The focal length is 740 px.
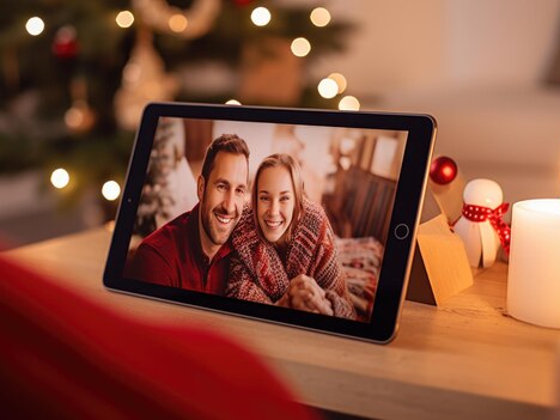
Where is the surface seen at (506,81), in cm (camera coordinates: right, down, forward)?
(75, -42, 247)

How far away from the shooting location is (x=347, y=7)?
3.10 m

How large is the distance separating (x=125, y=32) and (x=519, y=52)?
50.4 inches

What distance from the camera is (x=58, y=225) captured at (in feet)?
9.41

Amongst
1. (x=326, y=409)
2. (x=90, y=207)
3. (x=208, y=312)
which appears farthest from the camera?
(x=90, y=207)

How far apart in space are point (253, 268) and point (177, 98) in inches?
62.7

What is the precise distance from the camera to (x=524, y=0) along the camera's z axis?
7.97 feet

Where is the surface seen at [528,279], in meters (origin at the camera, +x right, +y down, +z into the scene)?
(0.20, 0.06, 0.60)

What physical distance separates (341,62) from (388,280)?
2.55 m

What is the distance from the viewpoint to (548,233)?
59cm

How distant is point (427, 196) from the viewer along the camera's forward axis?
0.75m

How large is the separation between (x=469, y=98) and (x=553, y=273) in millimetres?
1591

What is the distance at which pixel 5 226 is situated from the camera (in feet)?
9.58

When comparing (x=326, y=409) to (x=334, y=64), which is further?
(x=334, y=64)

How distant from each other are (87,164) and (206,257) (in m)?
1.42

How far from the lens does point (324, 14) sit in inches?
86.9

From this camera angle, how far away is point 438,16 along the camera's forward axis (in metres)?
2.95

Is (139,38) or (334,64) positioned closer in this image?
(139,38)

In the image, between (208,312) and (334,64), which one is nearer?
(208,312)

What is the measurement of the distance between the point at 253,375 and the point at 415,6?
9.62 ft

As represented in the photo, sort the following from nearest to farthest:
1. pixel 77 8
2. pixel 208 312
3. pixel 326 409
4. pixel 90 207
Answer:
1. pixel 326 409
2. pixel 208 312
3. pixel 77 8
4. pixel 90 207

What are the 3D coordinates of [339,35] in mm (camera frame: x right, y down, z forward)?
(179, -528, 2256)

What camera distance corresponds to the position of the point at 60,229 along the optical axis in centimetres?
280
